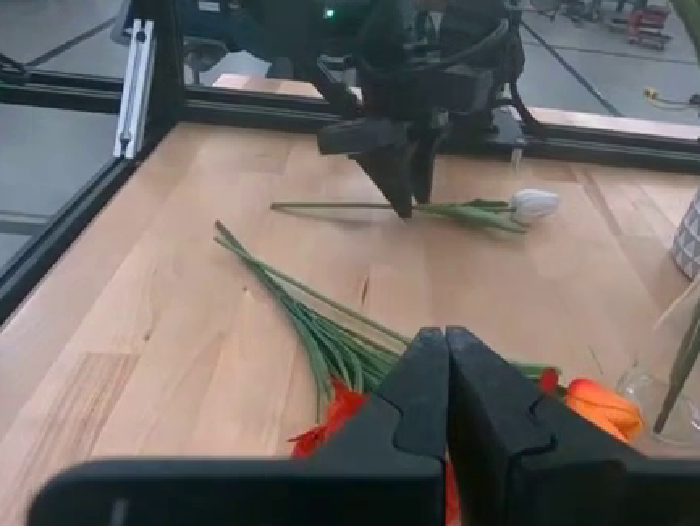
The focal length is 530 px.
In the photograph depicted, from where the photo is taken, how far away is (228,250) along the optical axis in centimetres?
43.0

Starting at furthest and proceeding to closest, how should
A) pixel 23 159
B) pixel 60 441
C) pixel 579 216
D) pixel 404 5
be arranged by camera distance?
1. pixel 23 159
2. pixel 579 216
3. pixel 404 5
4. pixel 60 441

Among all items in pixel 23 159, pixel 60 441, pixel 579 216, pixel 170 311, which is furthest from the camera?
pixel 23 159

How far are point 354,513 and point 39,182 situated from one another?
230.0 centimetres

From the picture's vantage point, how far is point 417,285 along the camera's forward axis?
0.41m

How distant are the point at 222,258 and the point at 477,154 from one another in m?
0.34

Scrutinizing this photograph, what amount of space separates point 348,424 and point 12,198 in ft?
7.19

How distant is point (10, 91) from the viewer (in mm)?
622

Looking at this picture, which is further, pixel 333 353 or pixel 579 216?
pixel 579 216

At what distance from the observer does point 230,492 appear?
0.111 ft

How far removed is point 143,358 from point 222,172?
0.25 metres

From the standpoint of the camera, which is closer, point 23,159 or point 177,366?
point 177,366

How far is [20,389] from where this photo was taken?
309 mm

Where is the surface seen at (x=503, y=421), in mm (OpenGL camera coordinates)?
(20, -20, -65)

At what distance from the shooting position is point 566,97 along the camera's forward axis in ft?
10.54

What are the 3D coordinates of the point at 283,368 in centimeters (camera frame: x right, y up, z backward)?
(-4.1, -6.6, -33.2)

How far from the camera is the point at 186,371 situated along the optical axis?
12.82 inches

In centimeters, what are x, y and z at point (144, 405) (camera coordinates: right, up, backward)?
(-11.5, -8.1, -30.4)

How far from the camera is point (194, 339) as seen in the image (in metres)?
0.35

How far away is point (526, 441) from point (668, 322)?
0.932ft

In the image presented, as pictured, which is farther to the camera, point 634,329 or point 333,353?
point 634,329

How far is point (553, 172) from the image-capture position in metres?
0.59

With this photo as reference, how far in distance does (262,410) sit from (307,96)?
0.47 m
